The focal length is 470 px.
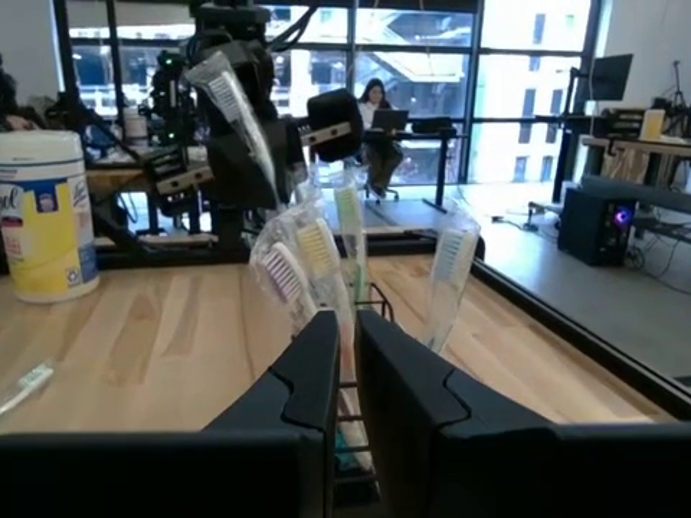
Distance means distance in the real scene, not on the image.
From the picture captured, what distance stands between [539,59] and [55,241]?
17.383 ft

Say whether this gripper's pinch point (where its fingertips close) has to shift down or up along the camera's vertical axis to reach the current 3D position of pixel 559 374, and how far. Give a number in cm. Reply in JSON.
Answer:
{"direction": "down", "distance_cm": 9.6}

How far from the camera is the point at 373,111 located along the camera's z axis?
13.583 feet

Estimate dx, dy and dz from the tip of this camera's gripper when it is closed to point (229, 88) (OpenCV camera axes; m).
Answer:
(-0.085, -0.140, 0.219)

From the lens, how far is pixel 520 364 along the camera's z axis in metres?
0.488

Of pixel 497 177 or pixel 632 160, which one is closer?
pixel 632 160

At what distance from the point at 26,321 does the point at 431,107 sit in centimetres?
479.2

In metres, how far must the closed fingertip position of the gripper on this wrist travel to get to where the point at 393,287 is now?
0.567

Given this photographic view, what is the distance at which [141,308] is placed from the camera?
0.572m

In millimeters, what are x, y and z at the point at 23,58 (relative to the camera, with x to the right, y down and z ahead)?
(-2306, -1441, 3132)

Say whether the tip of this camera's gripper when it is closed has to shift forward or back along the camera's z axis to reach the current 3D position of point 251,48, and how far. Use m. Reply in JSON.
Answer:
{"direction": "forward", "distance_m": 0.264}

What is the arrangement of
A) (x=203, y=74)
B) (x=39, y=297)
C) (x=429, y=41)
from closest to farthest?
(x=203, y=74), (x=39, y=297), (x=429, y=41)

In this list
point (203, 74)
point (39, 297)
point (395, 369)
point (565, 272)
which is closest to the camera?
point (395, 369)

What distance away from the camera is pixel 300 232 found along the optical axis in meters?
0.182

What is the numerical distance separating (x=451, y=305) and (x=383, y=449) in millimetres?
113

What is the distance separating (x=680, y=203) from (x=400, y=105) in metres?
2.692

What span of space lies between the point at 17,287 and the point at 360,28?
4588mm

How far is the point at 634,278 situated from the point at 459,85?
2.718 meters

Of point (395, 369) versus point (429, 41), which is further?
point (429, 41)

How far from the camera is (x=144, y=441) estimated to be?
1.27 inches

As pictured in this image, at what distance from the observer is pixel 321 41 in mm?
4487

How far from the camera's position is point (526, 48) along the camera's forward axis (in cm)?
481.6

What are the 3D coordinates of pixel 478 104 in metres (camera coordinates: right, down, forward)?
(1.368, -1.602, 4.920)

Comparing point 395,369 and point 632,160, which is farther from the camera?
point 632,160

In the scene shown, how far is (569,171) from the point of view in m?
4.093

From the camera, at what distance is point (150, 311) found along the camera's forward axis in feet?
1.852

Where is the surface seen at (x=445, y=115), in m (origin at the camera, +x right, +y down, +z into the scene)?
(1.026, -1.484, 4.906)
